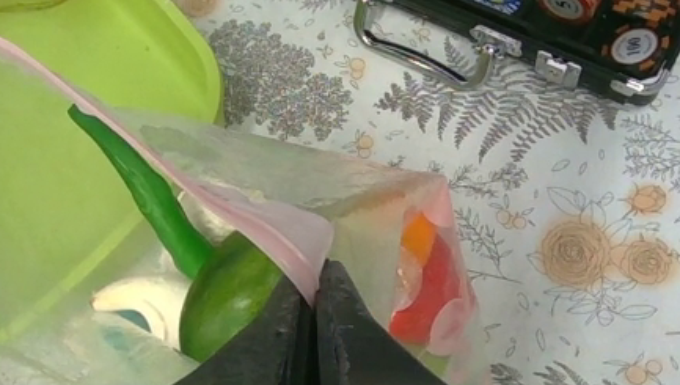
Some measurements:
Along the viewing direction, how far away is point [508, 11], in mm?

approximately 452 millimeters

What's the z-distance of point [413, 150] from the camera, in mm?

approximately 461 millimeters

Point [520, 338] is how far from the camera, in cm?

approximately 41.4 centimeters

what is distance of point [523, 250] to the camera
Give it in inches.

approximately 16.9 inches

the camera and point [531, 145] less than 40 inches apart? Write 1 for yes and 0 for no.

1

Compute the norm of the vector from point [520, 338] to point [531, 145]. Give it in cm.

approximately 12.5 centimeters

